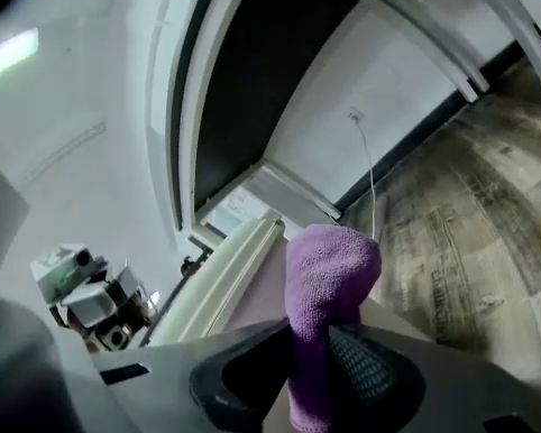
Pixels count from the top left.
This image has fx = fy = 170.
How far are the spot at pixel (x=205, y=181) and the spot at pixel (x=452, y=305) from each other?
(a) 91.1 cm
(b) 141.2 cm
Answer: a
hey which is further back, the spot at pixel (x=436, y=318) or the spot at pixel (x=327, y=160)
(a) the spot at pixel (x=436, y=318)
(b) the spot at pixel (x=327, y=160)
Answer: b
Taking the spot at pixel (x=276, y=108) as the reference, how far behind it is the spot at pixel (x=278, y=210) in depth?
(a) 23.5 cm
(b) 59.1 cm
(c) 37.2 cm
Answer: a
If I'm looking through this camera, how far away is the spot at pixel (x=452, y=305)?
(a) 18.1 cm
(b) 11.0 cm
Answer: a
